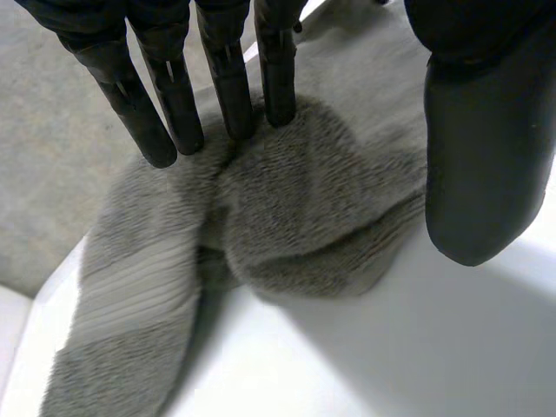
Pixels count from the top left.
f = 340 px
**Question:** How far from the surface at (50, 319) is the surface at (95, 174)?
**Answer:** 294 mm

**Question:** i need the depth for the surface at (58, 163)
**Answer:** 641 mm

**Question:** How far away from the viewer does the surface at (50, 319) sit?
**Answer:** 498 mm

